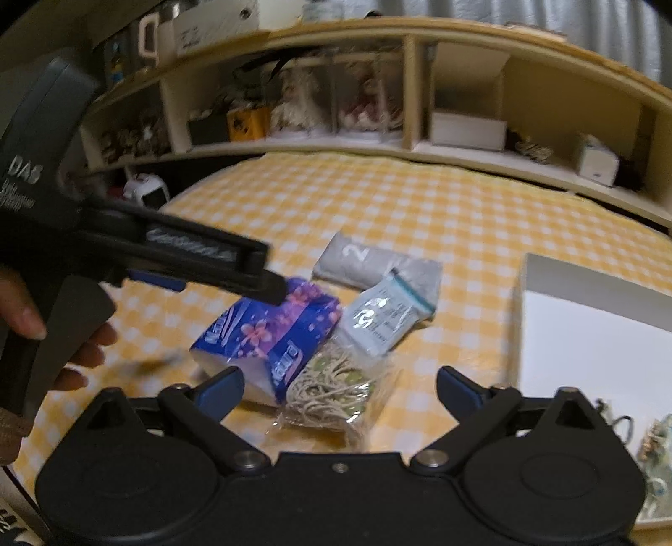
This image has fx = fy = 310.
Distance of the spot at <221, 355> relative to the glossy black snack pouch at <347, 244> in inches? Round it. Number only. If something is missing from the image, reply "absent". absent
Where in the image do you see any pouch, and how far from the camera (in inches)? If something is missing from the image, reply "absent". <382, 319>, 12 inches
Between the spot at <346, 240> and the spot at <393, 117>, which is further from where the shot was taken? spot at <393, 117>
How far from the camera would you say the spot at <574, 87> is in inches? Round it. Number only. 19
